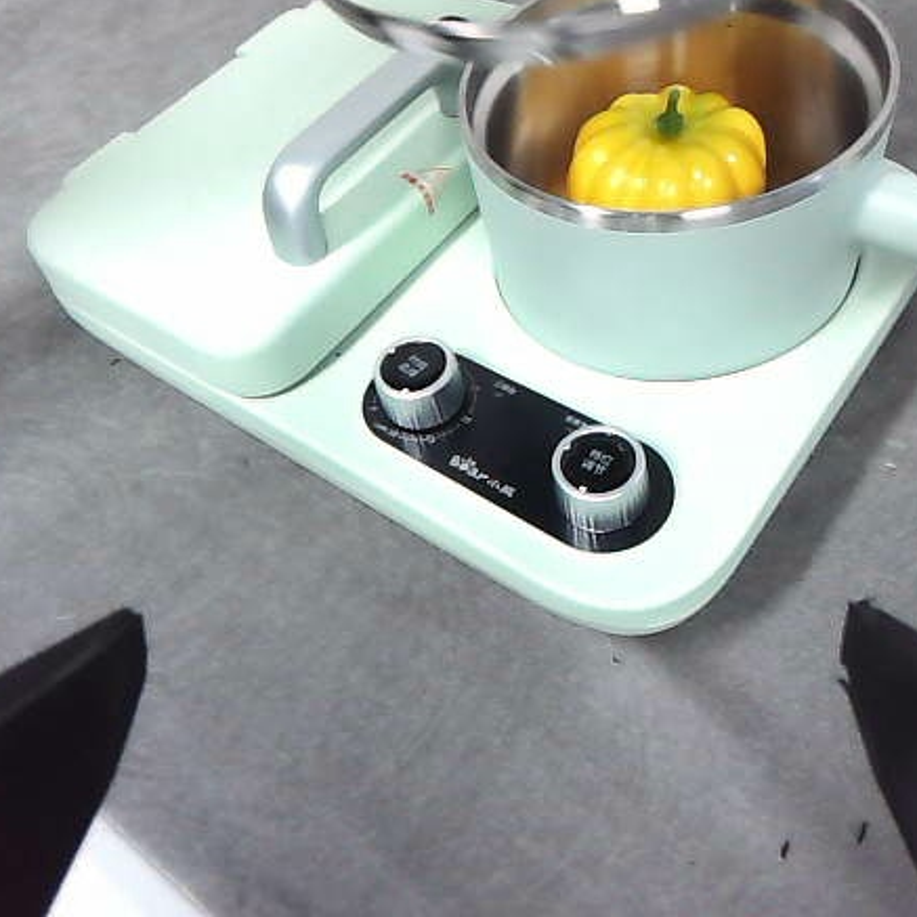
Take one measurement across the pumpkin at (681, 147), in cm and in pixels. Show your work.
Actual size: about 7.7 cm
Opposite edges: (573, 147), (766, 147)
Apparent size = 766 - 573 = 193 px
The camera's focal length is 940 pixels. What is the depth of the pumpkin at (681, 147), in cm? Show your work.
Distance from the camera = focal length * actual size / apparent size = 940 * 7.7 / 193 = 37.5 cm
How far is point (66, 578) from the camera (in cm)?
42.4
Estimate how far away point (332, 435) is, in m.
0.378
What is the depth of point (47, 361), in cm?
51.1
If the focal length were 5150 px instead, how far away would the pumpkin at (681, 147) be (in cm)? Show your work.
Distance from the camera = focal length * actual size / apparent size = 5150 * 7.7 / 193 = 205.5 cm
